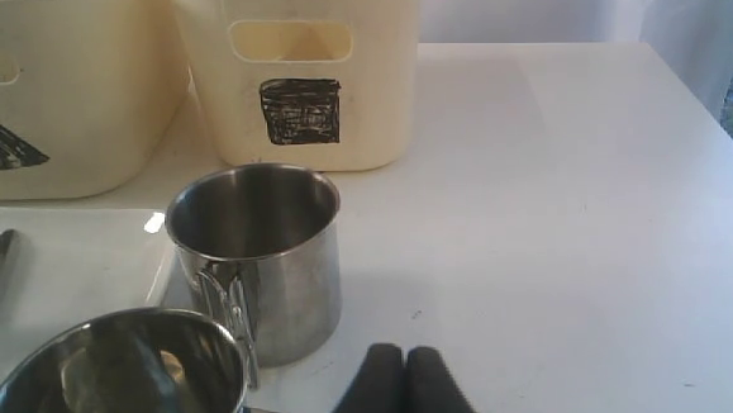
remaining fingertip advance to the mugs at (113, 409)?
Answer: About 5.6 in.
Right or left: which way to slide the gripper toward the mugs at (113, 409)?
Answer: Left.
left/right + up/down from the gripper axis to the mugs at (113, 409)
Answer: Left 5.2 in, down 4.4 in.
